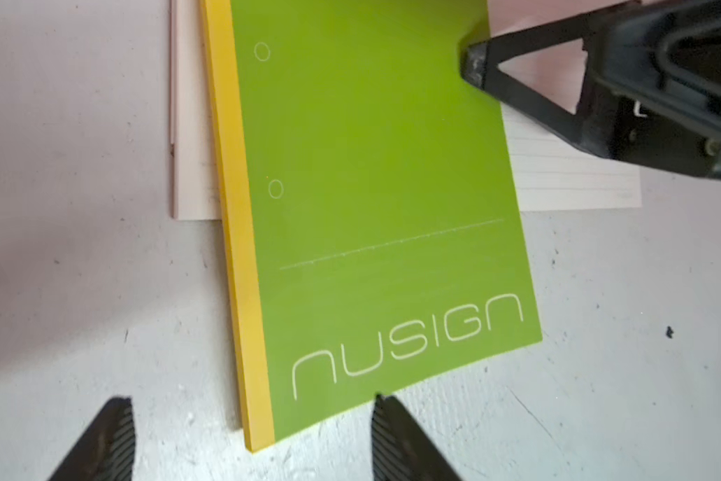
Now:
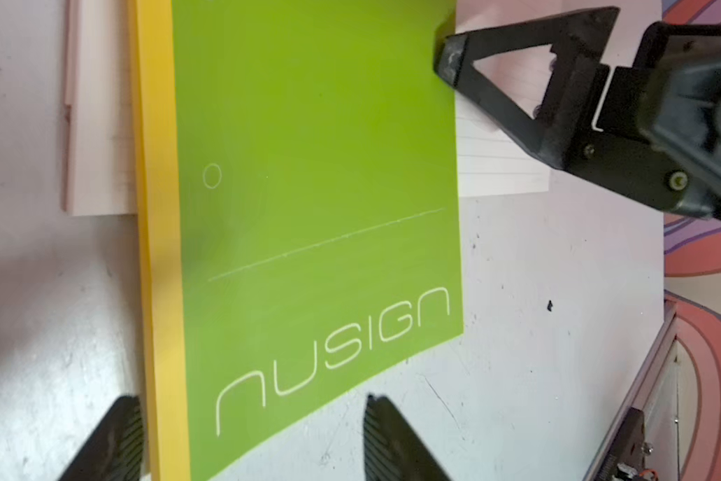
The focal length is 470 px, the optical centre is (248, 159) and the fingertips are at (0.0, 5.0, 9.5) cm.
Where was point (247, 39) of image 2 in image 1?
[295, 86]
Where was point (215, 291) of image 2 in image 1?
[284, 279]
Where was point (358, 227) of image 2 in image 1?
[411, 234]
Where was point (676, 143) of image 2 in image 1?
[631, 86]
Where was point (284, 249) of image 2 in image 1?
[341, 249]
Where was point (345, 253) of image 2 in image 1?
[401, 257]
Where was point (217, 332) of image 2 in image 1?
[288, 312]
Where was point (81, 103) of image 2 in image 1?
[180, 141]
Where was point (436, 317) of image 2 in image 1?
[508, 323]
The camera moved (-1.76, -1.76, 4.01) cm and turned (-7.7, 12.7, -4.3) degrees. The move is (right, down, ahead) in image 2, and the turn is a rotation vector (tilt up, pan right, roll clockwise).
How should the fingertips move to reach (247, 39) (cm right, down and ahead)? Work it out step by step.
In image 1: (295, 86)
Lens distortion: small
Corrected for the turn = (295, 86) rotated by (7.7, -12.7, 4.3) degrees = (198, 19)
Shift in x = 198 - 247 = -49 px
Pixels from centre = 198 - 248 = -50 px
Depth = (focal length * move right - pixels from centre * move ahead) / shift = (470 * (-1.76) - (-50) * 4.01) / (-49) = (-827.2 - (-200.5)) / (-49) = -626.7 / (-49) = 12.8 cm
Right of the camera ≈ 0.0 cm
Down from the camera ≈ -3.0 cm
Offset = (right, down, depth) - fingertips = (0.0, -3.0, 12.8) - (0.0, 5.0, 9.5) = (0.0, -8.0, 3.3) cm
If I closed now, would that point be between the fingertips? no
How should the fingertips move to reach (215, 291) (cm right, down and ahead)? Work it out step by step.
In image 1: (284, 279)
Lens distortion: small
Corrected for the turn = (284, 279) rotated by (7.7, -12.7, 4.3) degrees = (173, 213)
Shift in y = 213 - 291 = -78 px
Pixels from centre = 213 - 159 = 54 px
Depth = (focal length * move down - pixels from centre * move ahead) / shift = (470 * (-1.76) - 54 * 4.01) / (-78) = (-827.2 - 216.54) / (-78) = -1043.74 / (-78) = 13.4 cm
Right of the camera ≈ -1.0 cm
Down from the camera ≈ 3.5 cm
Offset = (right, down, depth) - fingertips = (-1.0, 3.5, 13.4) - (0.0, 5.0, 9.5) = (-1.0, -1.5, 3.9) cm
If I closed now, would that point be between the fingertips? no
